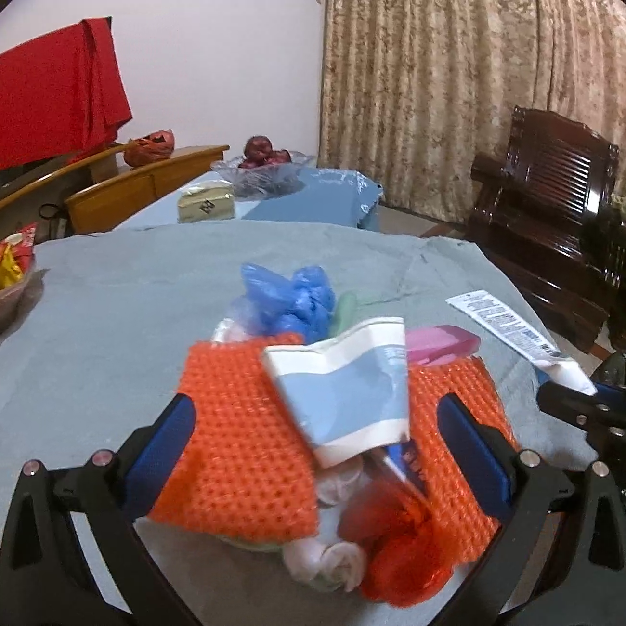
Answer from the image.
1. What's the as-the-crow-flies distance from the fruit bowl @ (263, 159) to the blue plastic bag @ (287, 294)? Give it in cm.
~58.0 centimetres
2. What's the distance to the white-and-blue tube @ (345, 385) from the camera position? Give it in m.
Close to 0.149 metres.
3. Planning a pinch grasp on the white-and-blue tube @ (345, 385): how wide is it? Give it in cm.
My estimate is 6.5 centimetres.
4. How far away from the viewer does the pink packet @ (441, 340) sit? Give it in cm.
Roughly 20.9 centimetres.
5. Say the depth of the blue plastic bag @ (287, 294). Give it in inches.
Maybe 8.9 inches.
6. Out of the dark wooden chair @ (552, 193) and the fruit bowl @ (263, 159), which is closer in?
Looks like the fruit bowl.
